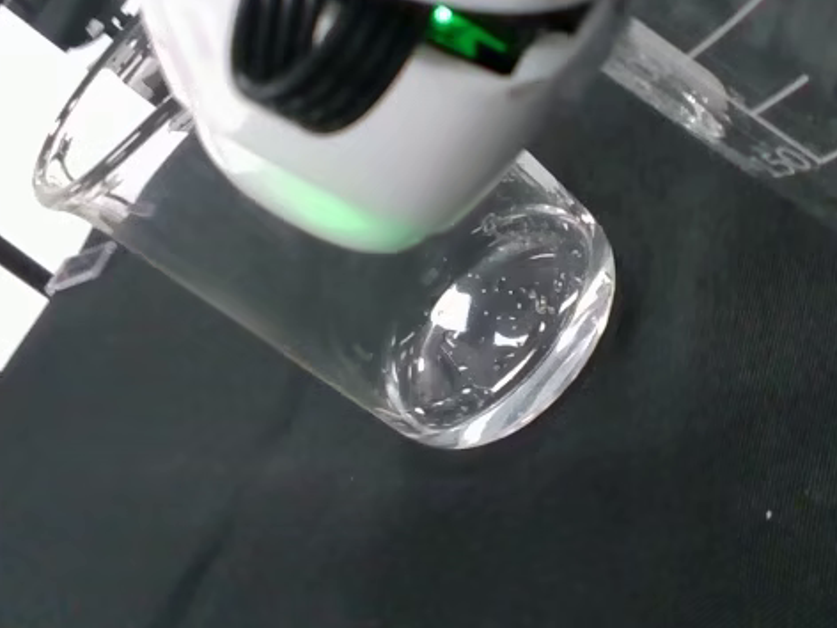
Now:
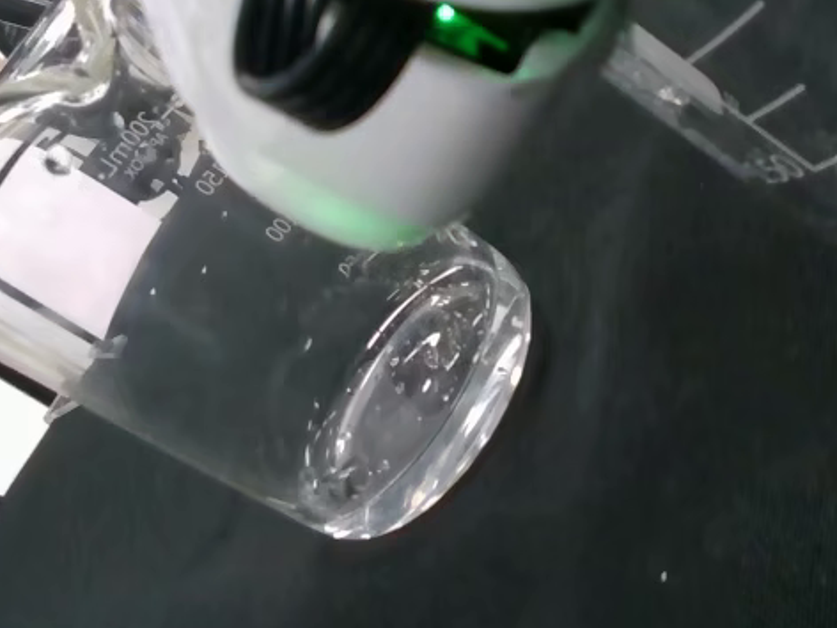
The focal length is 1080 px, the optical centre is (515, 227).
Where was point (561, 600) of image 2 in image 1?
[665, 522]
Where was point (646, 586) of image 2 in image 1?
[751, 520]
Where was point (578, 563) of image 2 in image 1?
[680, 493]
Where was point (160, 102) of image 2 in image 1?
hidden
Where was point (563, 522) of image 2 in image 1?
[661, 457]
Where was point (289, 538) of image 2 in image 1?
[365, 439]
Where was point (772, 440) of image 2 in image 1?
out of view
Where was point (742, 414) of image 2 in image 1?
[834, 386]
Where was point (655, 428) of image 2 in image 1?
[749, 387]
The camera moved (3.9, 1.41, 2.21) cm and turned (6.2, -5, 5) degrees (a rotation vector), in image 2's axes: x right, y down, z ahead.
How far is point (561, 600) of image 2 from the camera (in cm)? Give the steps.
Same point in image 1: (665, 522)
Lens distortion: small
With the camera's turn undone = (665, 522) rotated by (-6.2, 5, -5) degrees = (802, 639)
Disparity in x = 802 - 561 = 241 px
Pixels from centre = 802 - 515 = 287 px
Depth = (focal length * move right - pixels from centre * move ahead) / disparity = (1080 * 3.9 - 287 * 2.21) / 241 = (4212 - 634.27) / 241 = 3577.73 / 241 = 14.8 cm
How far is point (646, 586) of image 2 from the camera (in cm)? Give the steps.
Same point in image 1: (751, 520)
Lens distortion: small
With the camera's turn undone = (751, 520) rotated by (-6.2, 5, -5) degrees = (894, 631)
Disparity in x = 894 - 646 = 248 px
Pixels from centre = 894 - 515 = 379 px
Depth = (focal length * move right - pixels from centre * move ahead) / disparity = (1080 * 3.9 - 379 * 2.21) / 248 = (4212 - 837.59) / 248 = 3374.41 / 248 = 13.6 cm
